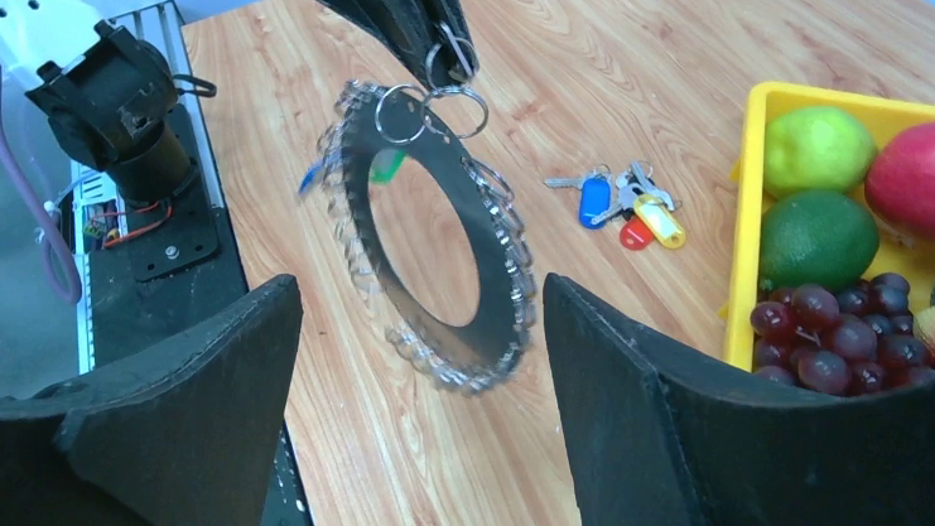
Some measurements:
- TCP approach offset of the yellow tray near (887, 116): 22.5 centimeters
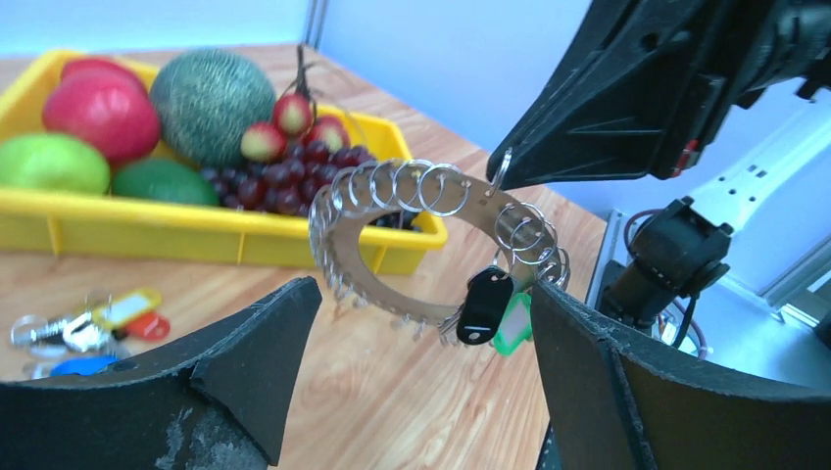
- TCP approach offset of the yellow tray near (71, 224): 11.3 centimeters
